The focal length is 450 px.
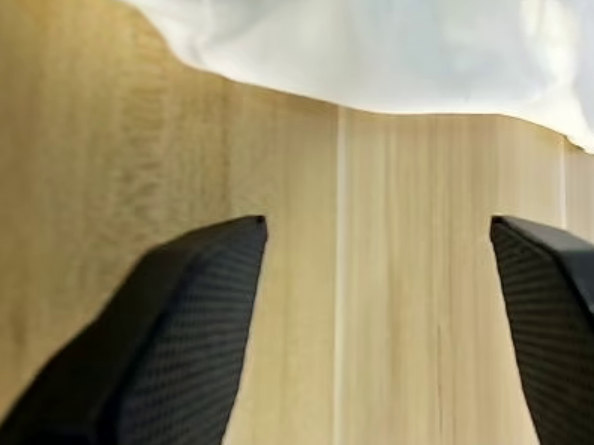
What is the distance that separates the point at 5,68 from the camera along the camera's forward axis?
0.299 ft

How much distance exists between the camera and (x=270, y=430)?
0.433 ft

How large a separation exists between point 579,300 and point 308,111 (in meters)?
0.095

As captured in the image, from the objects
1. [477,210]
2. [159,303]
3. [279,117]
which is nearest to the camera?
[159,303]

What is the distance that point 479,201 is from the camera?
195 millimetres

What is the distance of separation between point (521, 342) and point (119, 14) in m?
0.106

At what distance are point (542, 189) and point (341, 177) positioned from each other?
140 mm

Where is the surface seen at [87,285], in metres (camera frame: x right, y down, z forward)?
(-0.043, 0.013, 0.098)

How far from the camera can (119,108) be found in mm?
100

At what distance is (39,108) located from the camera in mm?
93

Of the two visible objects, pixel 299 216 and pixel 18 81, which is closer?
pixel 18 81

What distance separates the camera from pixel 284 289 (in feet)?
0.438

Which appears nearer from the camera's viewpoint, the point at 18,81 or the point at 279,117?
the point at 18,81

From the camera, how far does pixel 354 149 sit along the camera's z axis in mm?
149

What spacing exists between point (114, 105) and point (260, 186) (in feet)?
0.137

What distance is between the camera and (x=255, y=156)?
12.4cm

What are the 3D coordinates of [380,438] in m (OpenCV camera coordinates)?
(0.029, 0.074, 0.160)

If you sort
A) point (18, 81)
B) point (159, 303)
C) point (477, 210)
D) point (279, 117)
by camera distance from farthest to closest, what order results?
point (477, 210), point (279, 117), point (18, 81), point (159, 303)

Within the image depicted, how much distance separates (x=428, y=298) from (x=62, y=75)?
140 mm

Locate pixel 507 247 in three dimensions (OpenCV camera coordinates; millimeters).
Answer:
(42, 5, 88)

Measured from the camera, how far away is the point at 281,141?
13.0cm

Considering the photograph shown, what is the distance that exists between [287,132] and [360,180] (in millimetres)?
34
